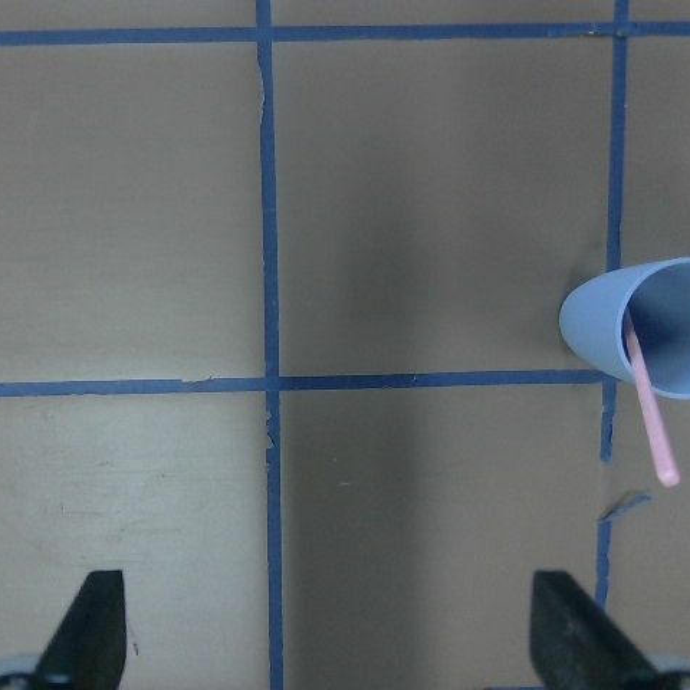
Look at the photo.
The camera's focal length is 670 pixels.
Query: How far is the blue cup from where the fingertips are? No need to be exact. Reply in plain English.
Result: It measures 0.38m.
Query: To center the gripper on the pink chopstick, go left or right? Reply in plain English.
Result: That's right.
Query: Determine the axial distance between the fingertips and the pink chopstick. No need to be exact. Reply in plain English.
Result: 0.20m ahead.
